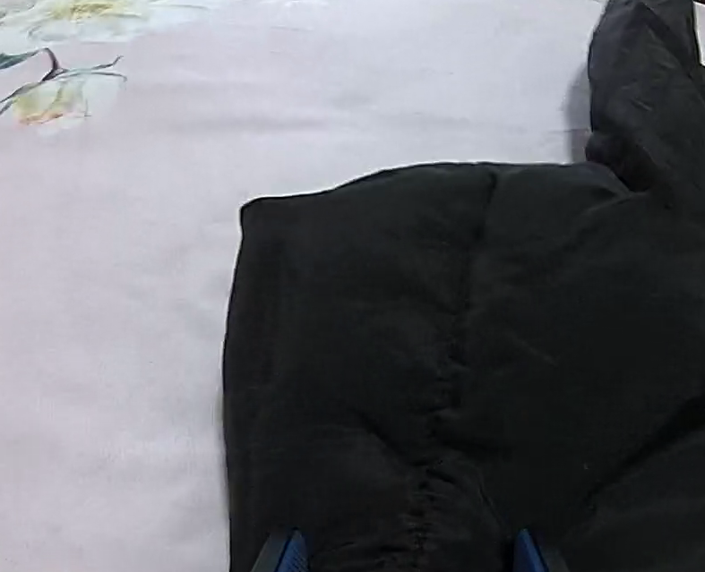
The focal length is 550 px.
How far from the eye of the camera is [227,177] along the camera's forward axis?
0.726 feet

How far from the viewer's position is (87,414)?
14.0cm

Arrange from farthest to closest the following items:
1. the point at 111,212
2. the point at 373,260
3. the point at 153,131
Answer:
the point at 153,131
the point at 111,212
the point at 373,260

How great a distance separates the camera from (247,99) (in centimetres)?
26.9

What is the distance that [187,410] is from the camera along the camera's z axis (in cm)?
14.5

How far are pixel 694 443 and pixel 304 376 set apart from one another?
0.094 m

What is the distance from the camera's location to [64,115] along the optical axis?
0.247 meters

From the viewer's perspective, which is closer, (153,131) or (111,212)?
(111,212)

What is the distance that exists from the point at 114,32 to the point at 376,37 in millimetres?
179

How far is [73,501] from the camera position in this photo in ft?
0.399

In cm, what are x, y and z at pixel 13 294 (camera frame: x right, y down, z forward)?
(-11.7, -0.3, 16.5)

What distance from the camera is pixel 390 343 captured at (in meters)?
0.122

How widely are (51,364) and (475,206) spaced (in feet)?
0.434

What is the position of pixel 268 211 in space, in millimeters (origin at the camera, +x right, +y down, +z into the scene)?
(-24, -21, 155)

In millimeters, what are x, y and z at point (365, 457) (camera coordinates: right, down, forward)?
(2, 35, 109)

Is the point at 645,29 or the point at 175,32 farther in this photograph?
the point at 175,32

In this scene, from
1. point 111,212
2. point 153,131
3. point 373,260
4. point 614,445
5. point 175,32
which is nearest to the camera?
point 614,445

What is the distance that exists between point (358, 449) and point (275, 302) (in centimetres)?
4.4

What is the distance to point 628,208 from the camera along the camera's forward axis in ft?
0.485

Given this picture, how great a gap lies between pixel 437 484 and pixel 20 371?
0.127 m

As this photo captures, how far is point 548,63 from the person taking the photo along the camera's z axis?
1.199 feet

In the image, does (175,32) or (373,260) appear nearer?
(373,260)

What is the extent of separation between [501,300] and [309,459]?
0.058 m
